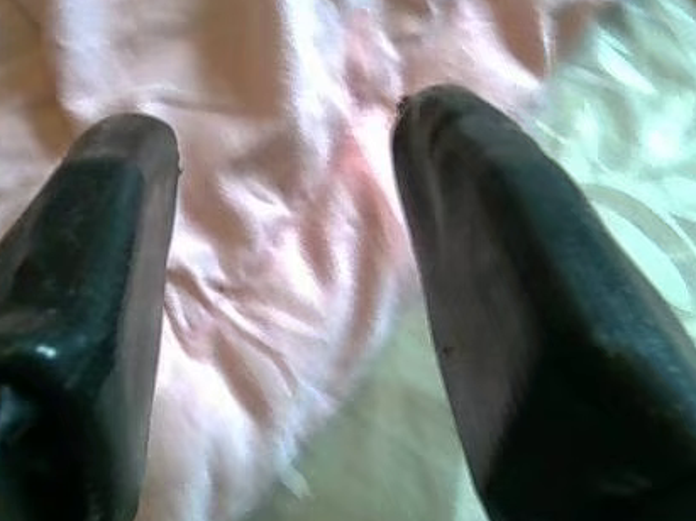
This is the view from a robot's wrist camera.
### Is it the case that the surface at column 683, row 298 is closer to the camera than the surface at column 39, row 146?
No

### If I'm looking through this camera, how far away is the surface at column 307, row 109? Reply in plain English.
18.7 cm, roughly.

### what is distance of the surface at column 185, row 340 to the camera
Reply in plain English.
It's about 17.6 cm away.

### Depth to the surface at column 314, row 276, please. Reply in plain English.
Roughly 18.8 cm.

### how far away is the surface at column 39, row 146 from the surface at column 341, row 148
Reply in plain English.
About 8.4 cm.

